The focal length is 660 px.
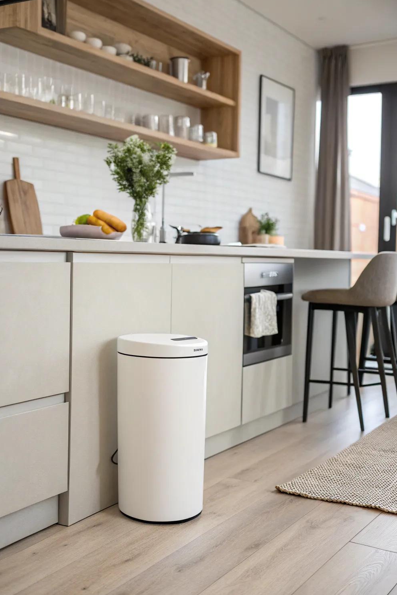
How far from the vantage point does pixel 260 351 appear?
3354mm

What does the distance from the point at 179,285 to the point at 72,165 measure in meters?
1.49

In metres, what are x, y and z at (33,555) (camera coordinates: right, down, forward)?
(-0.49, 0.76, 1.96)

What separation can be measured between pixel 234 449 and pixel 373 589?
142 cm

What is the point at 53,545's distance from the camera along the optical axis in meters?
2.02

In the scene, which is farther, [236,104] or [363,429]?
[236,104]

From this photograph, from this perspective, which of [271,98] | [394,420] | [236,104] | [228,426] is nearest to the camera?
[228,426]

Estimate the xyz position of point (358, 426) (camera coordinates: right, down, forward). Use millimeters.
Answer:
(887, 715, 3674)

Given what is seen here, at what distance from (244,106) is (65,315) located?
150 inches

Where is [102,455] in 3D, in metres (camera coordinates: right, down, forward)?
(-0.33, 0.55, 2.31)

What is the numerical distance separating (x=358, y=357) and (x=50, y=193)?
11.0ft

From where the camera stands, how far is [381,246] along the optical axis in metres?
6.41

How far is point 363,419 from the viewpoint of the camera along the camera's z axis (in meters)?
3.63

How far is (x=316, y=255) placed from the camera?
3.73 m

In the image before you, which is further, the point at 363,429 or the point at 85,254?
the point at 363,429

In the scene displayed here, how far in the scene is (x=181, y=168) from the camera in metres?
4.78

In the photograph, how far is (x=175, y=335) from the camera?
2.36 metres

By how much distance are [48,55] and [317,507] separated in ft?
8.76

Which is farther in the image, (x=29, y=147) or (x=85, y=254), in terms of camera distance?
(x=29, y=147)

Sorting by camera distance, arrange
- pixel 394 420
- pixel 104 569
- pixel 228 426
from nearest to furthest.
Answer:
pixel 104 569 < pixel 228 426 < pixel 394 420

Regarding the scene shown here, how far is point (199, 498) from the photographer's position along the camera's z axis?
230 cm

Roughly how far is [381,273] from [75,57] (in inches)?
80.2

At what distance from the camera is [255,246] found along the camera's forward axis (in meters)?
3.68
